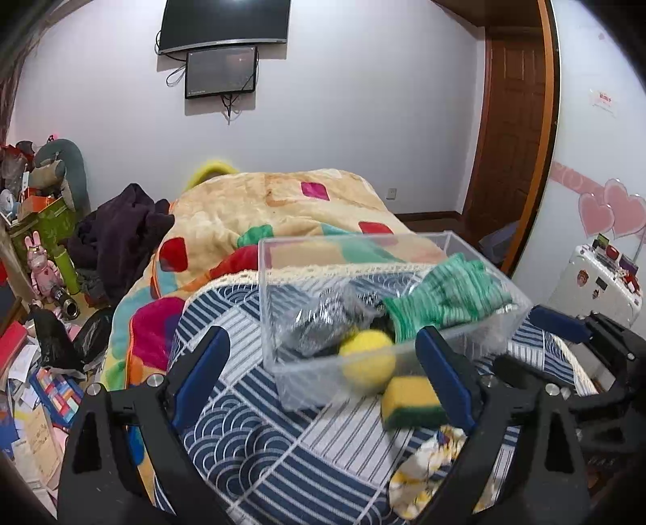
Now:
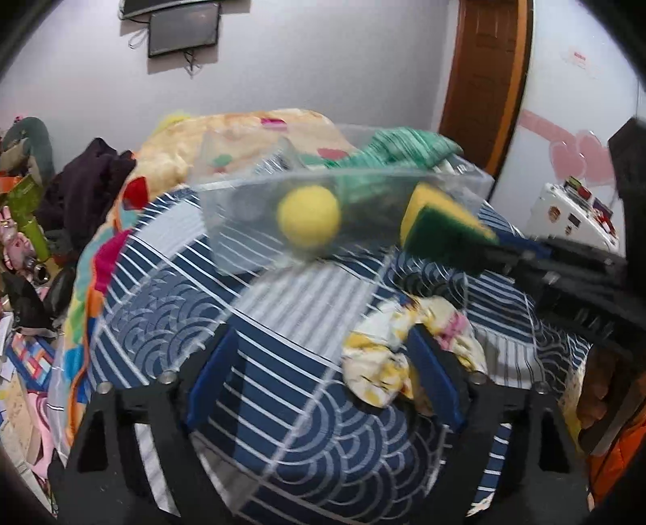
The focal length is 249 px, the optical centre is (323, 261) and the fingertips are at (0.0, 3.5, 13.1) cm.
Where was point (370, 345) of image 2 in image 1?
[411, 480]
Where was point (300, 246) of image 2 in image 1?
[358, 388]
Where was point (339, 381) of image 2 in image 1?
[384, 499]
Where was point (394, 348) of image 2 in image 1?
[428, 478]
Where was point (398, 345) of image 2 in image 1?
[431, 475]
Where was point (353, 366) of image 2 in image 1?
[397, 495]
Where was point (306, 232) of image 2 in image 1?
[366, 383]
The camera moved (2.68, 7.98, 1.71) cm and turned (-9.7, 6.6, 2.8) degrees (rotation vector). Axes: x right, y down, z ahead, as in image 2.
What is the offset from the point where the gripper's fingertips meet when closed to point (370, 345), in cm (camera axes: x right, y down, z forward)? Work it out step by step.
In image 1: (411, 480)
Lens distortion: too large to triangulate
Depth by eye ≈ 11.9 cm
Right of the camera ≈ 2.4 cm
Down from the camera ≈ 4.2 cm
From the fingertips = (right, down, depth) - fingertips = (2.4, 4.2, 11.9) - (0.0, 3.5, 13.1) = (2.4, 0.7, -1.2) cm
Between the fingers? maybe
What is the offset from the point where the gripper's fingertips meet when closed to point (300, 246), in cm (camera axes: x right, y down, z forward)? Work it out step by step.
In image 1: (358, 388)
Lens distortion: too large to triangulate
Depth by eye ≈ 17.4 cm
Right of the camera = (x - centre x) × depth / focal length = (300 - 323) × 17.4 / 249 = -1.6 cm
Down from the camera = (y - centre y) × depth / focal length = (246 - 261) × 17.4 / 249 = -1.0 cm
From the fingertips = (right, down, depth) - fingertips = (-1.6, -1.0, 17.4) - (0.0, 3.5, 13.1) = (-1.6, -4.5, 4.3) cm
Between the fingers? no
